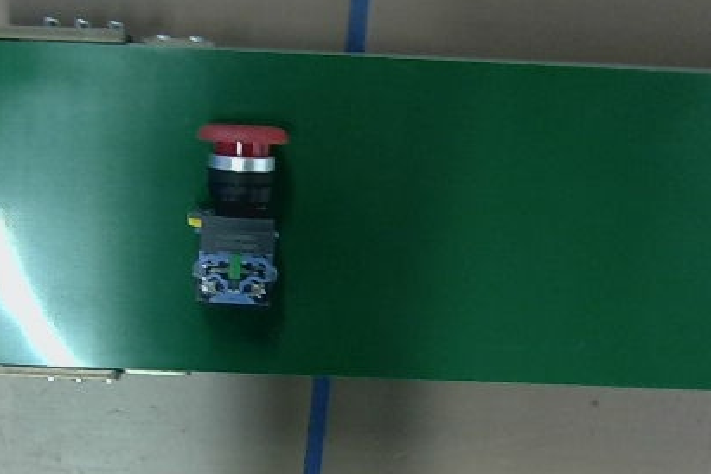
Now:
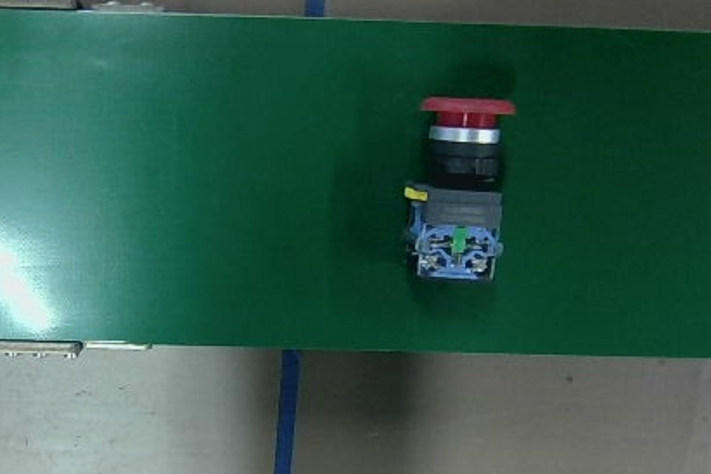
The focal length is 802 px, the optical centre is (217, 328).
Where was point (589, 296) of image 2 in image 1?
[621, 331]
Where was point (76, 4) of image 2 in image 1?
[127, 37]
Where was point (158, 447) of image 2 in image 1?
[188, 465]
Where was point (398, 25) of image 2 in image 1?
[442, 63]
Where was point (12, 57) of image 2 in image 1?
[60, 90]
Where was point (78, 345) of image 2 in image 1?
[118, 371]
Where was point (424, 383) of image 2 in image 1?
[451, 406]
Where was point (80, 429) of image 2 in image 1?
[112, 447]
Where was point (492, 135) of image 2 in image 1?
moved
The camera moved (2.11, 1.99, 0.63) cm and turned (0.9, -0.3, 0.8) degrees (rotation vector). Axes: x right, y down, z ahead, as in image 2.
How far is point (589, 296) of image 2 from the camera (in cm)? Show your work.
In image 1: (621, 331)
Lens distortion: small
Corrected for the turn = (621, 331) rotated by (-0.9, 0.3, -0.8) degrees = (626, 338)
Disparity in y = 338 - 296 = 42 px
Pixels from centre = 338 - 328 = 10 px
Depth = (focal length * move down - pixels from centre * move ahead) / disparity = (802 * 1.99 - 10 * 0.63) / 42 = (1595.98 - 6.3) / 42 = 1589.68 / 42 = 37.8 cm
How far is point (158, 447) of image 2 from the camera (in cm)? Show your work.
In image 1: (188, 465)
Lens distortion: small
Corrected for the turn = (188, 465) rotated by (-0.9, 0.3, -0.8) degrees = (194, 478)
Disparity in x = 194 - 158 = 36 px
Pixels from centre = 194 - 217 = -23 px
Depth = (focal length * move right - pixels from centre * move ahead) / disparity = (802 * 2.11 - (-23) * 0.63) / 36 = (1692.22 - (-14.49)) / 36 = 1706.71 / 36 = 47.4 cm
